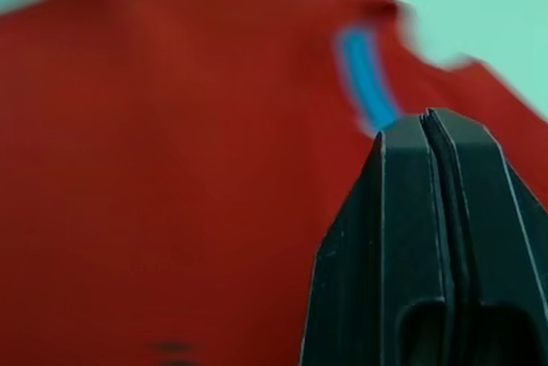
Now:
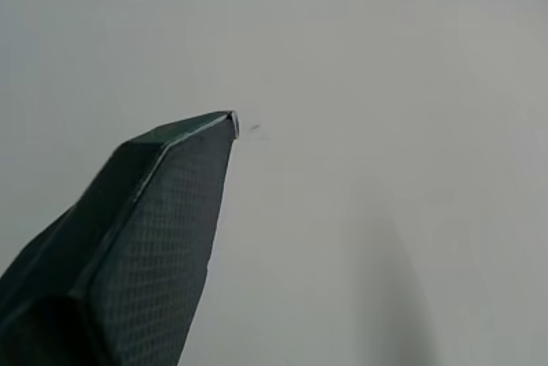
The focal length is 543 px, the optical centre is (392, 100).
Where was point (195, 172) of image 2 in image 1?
on the gripper
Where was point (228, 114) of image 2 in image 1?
on the gripper
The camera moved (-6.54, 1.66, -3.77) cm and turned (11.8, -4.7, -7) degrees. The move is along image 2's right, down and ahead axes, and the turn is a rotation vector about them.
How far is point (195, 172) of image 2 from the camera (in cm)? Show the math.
In image 1: it moves with the camera, so can't triangulate
Depth ≈ 8.2 cm
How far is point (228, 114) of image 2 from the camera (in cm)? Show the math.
In image 1: it moves with the camera, so can't triangulate
Depth ≈ 10.1 cm
